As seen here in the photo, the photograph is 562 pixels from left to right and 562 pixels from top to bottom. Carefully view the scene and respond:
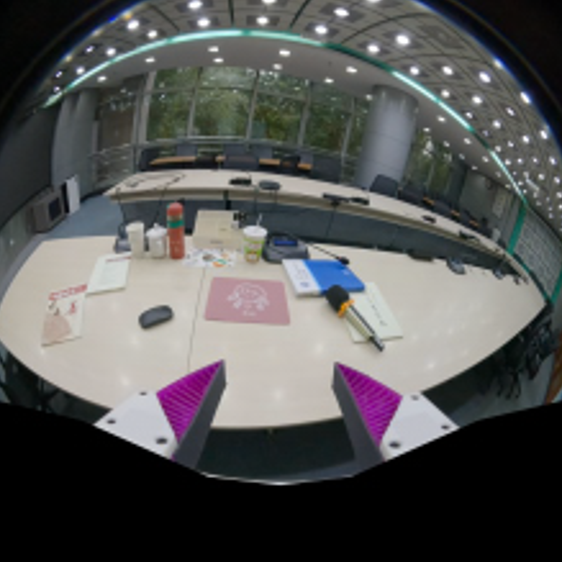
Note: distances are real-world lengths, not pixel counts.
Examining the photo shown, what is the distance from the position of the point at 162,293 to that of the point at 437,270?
59.75 inches

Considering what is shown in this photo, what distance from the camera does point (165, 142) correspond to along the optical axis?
390.6 cm

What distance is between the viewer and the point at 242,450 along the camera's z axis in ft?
3.631

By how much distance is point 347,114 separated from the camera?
4519 mm

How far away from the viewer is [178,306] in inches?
25.52

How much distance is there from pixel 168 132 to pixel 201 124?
82.0 cm

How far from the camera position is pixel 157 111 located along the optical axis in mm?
3397

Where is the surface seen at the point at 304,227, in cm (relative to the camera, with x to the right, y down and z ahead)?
(24.3, -56.8, 231.3)

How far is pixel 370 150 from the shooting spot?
355.2cm

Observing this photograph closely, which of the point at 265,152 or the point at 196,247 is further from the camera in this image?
the point at 265,152

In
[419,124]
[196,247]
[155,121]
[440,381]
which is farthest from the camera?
[419,124]

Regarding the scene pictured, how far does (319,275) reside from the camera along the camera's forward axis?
866mm

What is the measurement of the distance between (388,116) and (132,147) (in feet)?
18.108

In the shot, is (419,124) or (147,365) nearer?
(147,365)

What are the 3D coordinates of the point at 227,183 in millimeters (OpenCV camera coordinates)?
(-498, -904, 1905)

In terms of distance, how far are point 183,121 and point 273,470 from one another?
6.002m

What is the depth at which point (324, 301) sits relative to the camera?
0.785m

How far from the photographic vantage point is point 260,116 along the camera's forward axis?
13.999 ft

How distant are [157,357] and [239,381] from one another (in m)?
0.223

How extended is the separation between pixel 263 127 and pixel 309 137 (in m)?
1.221

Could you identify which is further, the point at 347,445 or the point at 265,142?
the point at 265,142

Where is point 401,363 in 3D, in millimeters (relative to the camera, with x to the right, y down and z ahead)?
(380, 258, 600)

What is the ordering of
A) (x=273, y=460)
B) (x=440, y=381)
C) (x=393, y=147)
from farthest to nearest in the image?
1. (x=393, y=147)
2. (x=273, y=460)
3. (x=440, y=381)
